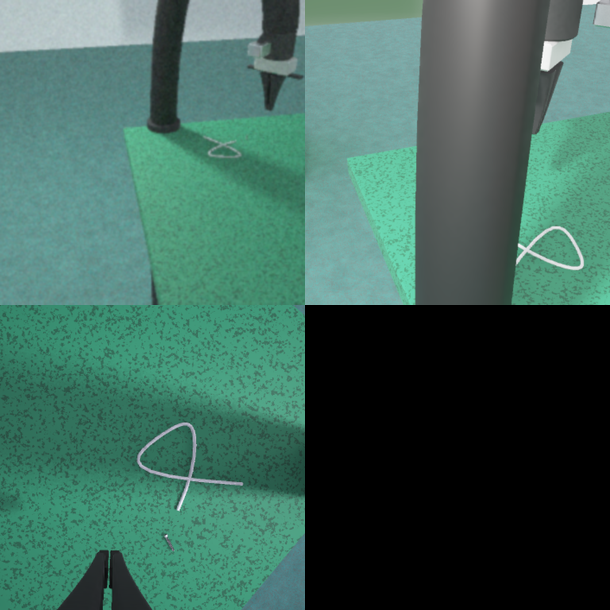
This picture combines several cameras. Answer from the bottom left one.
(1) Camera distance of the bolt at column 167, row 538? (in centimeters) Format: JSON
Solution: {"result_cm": 25.1}
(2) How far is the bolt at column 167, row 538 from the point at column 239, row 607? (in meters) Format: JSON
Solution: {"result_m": 0.119}
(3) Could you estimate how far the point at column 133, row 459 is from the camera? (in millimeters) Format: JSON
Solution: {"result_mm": 240}
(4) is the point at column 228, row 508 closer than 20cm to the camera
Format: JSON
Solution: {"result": false}
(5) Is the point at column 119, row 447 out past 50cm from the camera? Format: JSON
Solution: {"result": false}
